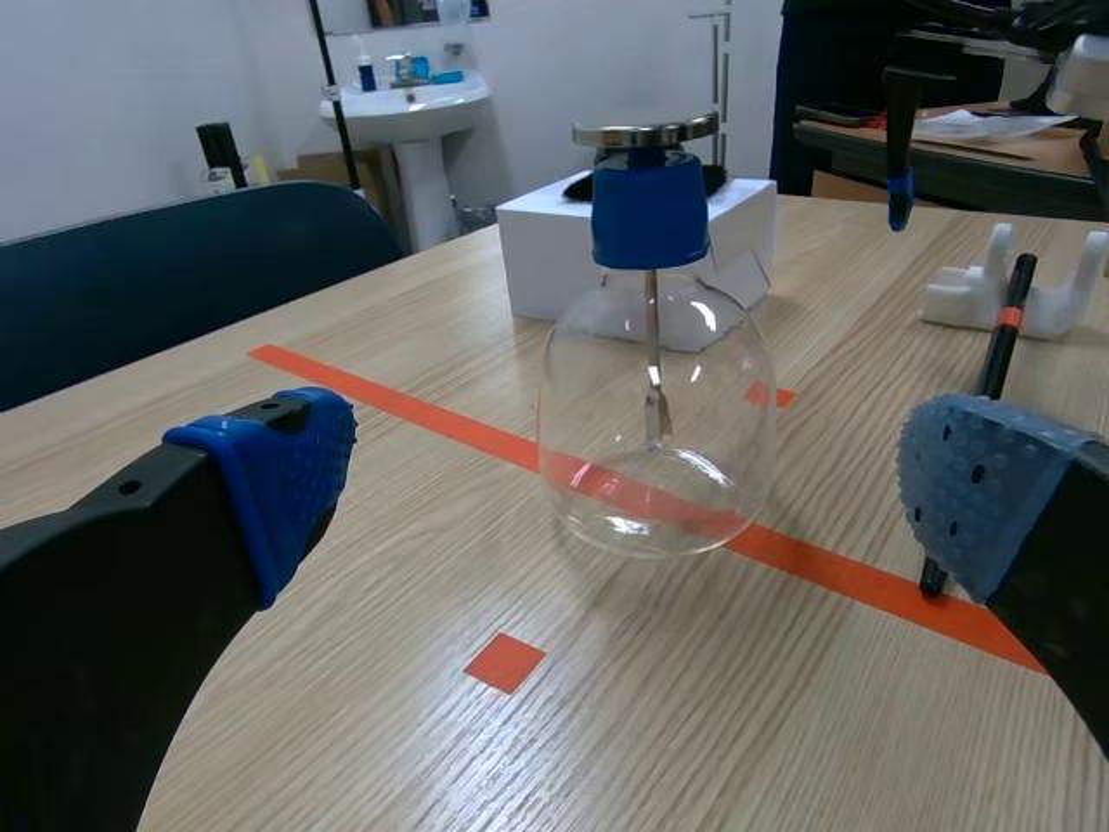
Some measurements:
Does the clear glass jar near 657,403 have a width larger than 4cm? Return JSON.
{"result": true}
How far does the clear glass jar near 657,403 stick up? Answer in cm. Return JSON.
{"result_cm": 10.3}
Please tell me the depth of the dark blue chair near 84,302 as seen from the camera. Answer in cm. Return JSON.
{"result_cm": 50.2}
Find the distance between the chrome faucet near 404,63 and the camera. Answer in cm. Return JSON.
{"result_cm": 228.4}
